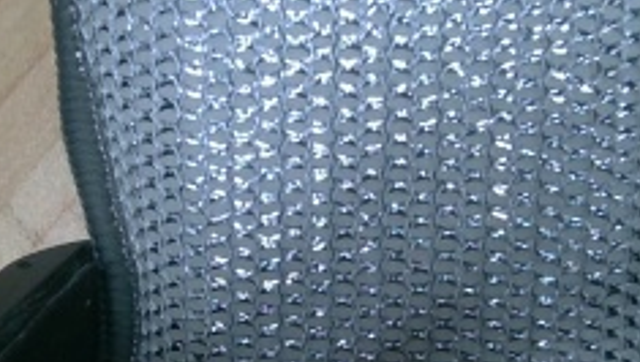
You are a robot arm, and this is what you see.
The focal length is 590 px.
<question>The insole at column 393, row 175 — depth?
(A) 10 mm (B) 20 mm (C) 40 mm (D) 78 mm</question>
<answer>(D) 78 mm</answer>
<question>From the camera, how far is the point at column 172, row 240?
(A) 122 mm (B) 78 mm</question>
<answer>(B) 78 mm</answer>
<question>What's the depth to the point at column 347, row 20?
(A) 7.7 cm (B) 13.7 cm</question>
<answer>(A) 7.7 cm</answer>
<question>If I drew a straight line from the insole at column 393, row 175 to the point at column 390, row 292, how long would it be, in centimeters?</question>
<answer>1.6 cm</answer>
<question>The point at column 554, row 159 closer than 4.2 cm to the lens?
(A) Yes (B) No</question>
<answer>(B) No</answer>
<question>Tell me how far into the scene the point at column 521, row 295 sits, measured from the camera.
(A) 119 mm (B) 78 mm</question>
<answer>(B) 78 mm</answer>
